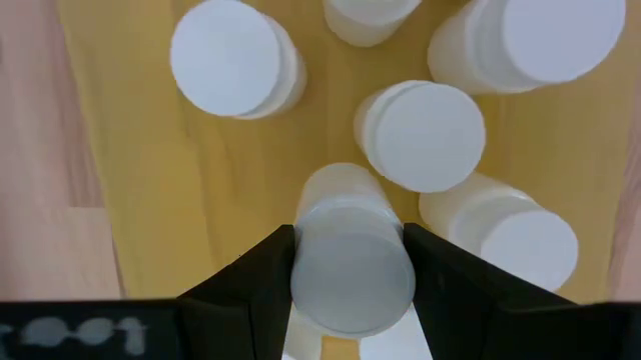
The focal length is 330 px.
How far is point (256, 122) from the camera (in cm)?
17.7
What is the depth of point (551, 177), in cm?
17.7
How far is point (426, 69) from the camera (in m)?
0.167
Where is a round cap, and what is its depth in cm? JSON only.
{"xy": [225, 48], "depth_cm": 10.1}
